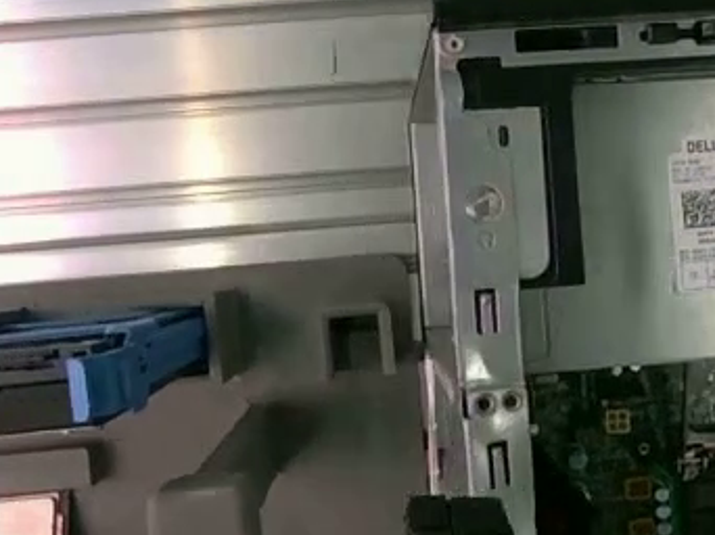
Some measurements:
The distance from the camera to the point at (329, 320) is 33.8 cm.
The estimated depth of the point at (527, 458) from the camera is 20.8 cm.
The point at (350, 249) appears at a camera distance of 38.0 cm.
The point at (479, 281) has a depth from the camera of 20.6 cm.
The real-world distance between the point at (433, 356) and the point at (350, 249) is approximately 7.7 cm.
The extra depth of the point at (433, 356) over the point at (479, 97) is 11.7 cm.
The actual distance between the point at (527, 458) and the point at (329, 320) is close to 14.3 cm.
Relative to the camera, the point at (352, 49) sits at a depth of 37.8 cm.
